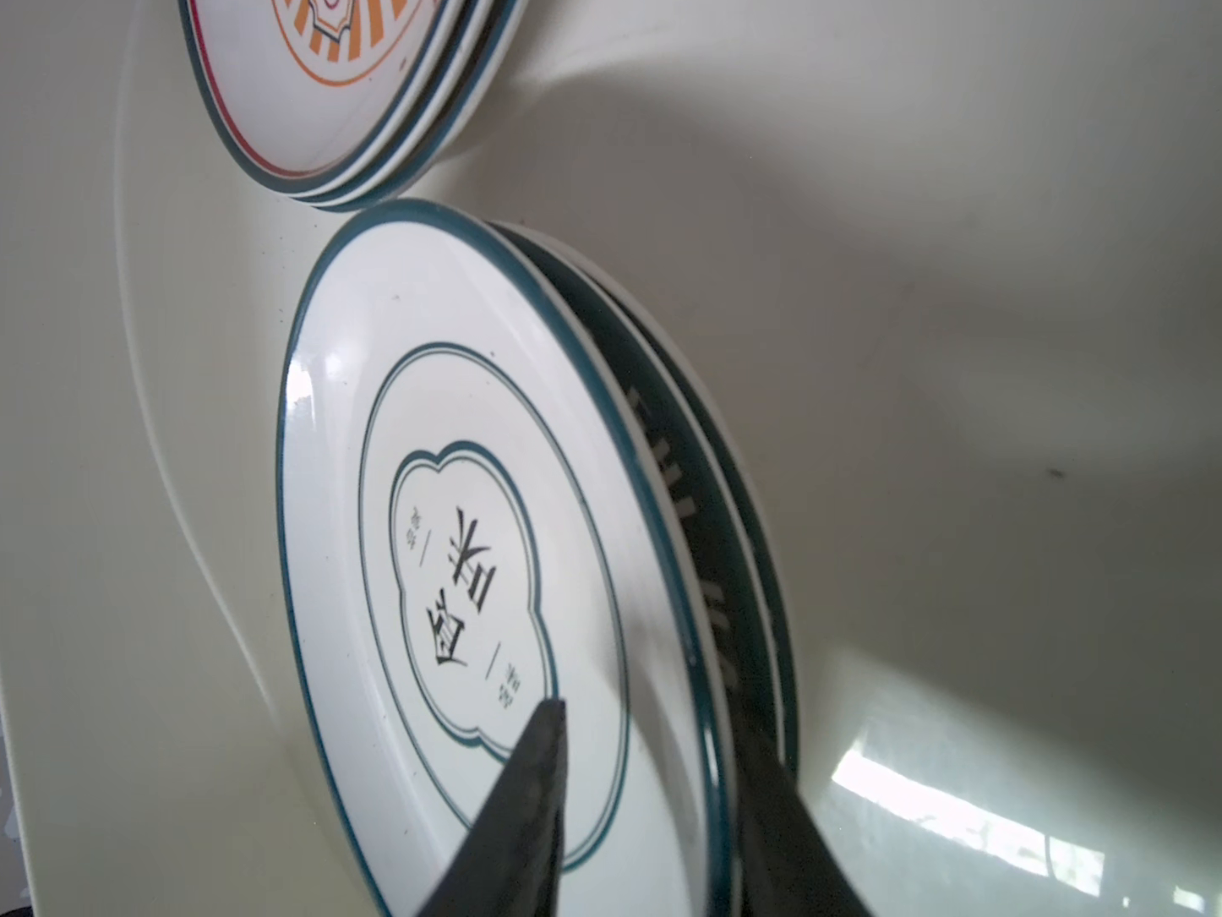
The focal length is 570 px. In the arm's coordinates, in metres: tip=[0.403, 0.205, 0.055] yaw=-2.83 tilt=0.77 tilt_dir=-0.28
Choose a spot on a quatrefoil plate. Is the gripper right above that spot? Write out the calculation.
Quatrefoil plate: at (449, 518)
Going straight down, the gripper lands at: (642, 721)
Offset right in the picture ≈ -0.071 m
Offset up in the picture ≈ 0.019 m
Picture right, in the arm's axes = (cos(yaw), sin(yaw)) = (cos(-2.83), sin(-2.83)) = (-0.952, -0.307)
Picture up, in the arm's axes = (-sin(yaw), cos(yaw)) = (0.307, -0.952)
Move = offset right × picture right + offset up × picture up = -0.071 × (-0.952, -0.307) + 0.019 × (0.307, -0.952) = (0.073, 0.004) m
Target = tip + move = (0.403, 0.205) + (0.073, 0.004) = (0.476, 0.209) m
Length of the move = √(0.073² + 0.004²) = 0.073 m
Lined up (within 0.02 m)? 0.073 ≥ 0.02, so no
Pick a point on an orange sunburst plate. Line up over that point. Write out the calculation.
Orange sunburst plate: at (324, 18)
Going straight down, the gripper lands at: (642, 721)
Offset right in the picture ≈ -0.127 m
Offset up in the picture ≈ 0.152 m
Picture right, in the arm's axes = (cos(yaw), sin(yaw)) = (cos(-2.83), sin(-2.83)) = (-0.952, -0.307)
Picture up, in the arm's axes = (-sin(yaw), cos(yaw)) = (0.307, -0.952)
Move = offset right × picture right + offset up × picture up = -0.127 × (-0.952, -0.307) + 0.152 × (0.307, -0.952) = (0.168, -0.106) m
Target = tip + move = (0.403, 0.205) + (0.168, -0.106) = (0.571, 0.099) m
Length of the move = √(0.168² + (-0.106)²) = 0.199 m
Lined up to begin with (within 0.02 m)? 0.199 ≥ 0.02, so no
